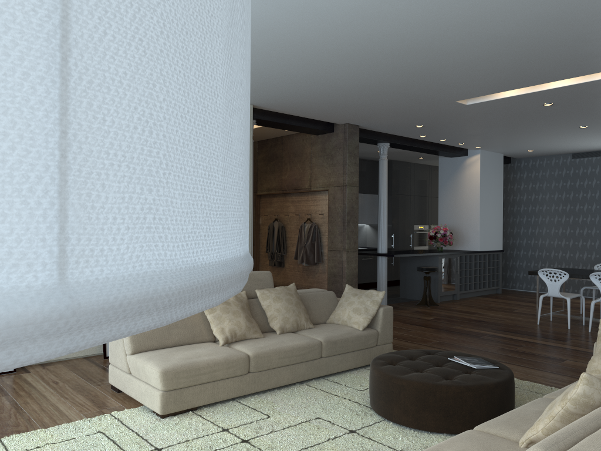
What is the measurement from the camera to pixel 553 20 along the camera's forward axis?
4.00 metres

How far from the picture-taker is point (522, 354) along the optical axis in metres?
5.75

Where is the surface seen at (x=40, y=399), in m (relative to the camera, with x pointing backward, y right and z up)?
(-4.13, -2.06, -1.38)

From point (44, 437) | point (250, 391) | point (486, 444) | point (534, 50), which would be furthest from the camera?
point (534, 50)

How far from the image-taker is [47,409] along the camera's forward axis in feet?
12.9

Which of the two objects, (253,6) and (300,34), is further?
(300,34)

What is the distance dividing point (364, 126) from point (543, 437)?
6474mm

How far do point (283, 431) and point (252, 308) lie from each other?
1.58m

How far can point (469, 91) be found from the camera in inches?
240

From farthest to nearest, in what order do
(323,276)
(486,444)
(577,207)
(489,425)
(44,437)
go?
(577,207) → (323,276) → (44,437) → (489,425) → (486,444)

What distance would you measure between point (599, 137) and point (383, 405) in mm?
7620

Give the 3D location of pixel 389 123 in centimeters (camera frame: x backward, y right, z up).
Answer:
(-803, 137, 157)

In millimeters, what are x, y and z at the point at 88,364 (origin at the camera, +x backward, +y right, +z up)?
(-5187, -2115, -1383)

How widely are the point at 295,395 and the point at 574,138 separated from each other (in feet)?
24.6

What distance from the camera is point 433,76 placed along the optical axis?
5495mm

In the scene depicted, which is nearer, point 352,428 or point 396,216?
point 352,428

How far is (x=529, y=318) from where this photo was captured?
8101 mm

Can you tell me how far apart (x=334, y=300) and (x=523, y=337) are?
2775mm

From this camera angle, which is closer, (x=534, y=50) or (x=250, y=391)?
(x=250, y=391)

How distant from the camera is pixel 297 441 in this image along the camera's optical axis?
3.33 m

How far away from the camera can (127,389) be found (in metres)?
4.10

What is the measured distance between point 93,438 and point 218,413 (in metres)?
0.87

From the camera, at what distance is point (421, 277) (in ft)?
32.8
